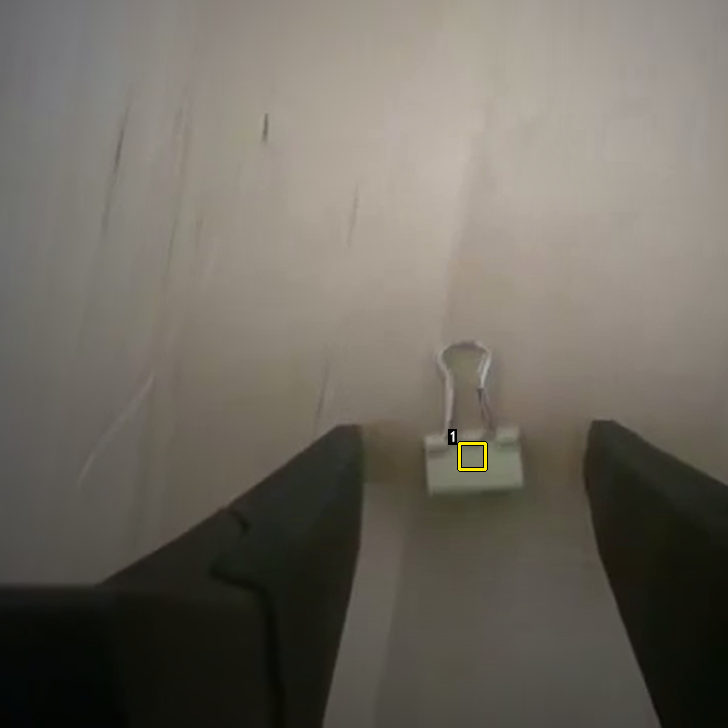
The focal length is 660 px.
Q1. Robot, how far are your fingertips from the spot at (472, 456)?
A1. 7 millimetres.

